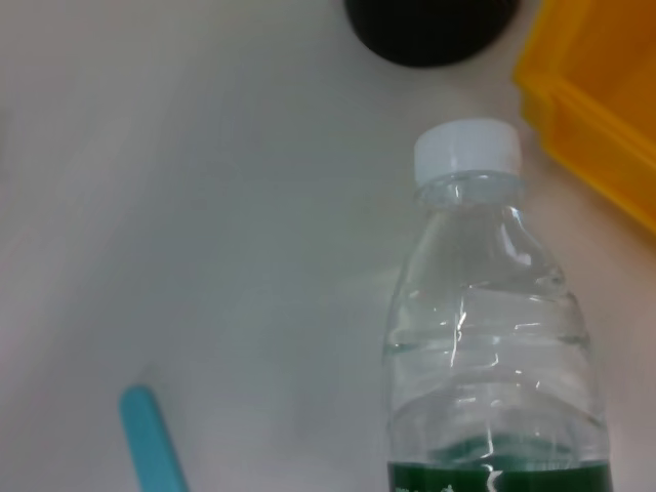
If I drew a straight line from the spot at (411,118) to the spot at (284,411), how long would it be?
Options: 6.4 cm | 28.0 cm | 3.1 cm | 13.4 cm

13.4 cm

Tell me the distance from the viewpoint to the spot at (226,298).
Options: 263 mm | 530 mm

263 mm

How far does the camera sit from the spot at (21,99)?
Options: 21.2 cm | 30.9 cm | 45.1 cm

30.9 cm

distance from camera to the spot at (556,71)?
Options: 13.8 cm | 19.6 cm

19.6 cm

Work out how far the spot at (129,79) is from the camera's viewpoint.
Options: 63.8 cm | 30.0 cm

30.0 cm

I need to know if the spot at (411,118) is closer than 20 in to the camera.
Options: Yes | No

Yes

